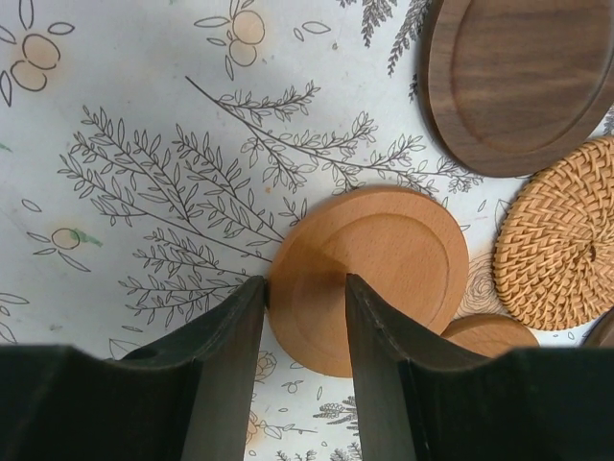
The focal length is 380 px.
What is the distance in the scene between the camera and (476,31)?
129 mm

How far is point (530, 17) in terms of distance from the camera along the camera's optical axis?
13.2cm

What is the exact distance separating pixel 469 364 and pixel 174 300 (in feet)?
0.37

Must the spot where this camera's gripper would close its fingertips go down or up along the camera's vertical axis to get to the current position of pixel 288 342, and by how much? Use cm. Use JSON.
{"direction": "down", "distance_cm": 2.6}

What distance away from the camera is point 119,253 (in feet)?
0.44

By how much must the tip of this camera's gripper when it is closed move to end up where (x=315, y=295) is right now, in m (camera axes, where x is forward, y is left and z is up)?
(0.005, -0.005, -0.006)

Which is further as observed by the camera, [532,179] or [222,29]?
[532,179]

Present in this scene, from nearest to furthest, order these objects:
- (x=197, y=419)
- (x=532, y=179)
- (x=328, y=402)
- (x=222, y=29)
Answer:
1. (x=197, y=419)
2. (x=222, y=29)
3. (x=532, y=179)
4. (x=328, y=402)

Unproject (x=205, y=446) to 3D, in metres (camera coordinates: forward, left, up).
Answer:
(0.070, 0.019, -0.040)

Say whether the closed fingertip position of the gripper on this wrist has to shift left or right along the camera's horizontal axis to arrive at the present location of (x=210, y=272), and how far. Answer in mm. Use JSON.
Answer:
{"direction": "left", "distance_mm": 36}

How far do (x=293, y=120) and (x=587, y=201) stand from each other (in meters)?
0.14

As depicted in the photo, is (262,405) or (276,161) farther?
(262,405)

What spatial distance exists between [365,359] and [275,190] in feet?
0.23

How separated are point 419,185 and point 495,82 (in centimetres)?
4.6

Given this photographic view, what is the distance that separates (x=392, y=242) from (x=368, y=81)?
62 millimetres

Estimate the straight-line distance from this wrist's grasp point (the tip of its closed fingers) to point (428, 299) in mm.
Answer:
59

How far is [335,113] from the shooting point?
0.13 meters

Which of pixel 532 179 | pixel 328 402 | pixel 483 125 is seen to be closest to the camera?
pixel 483 125

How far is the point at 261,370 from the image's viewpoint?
169 millimetres

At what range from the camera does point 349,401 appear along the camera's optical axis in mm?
189

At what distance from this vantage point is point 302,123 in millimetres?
133

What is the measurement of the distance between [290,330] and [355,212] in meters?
0.06

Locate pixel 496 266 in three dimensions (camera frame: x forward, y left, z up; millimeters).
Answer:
(173, -87, -15)

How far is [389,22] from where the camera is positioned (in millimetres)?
127

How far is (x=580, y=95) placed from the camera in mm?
148

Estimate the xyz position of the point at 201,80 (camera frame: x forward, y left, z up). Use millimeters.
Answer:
(121, 34, 50)
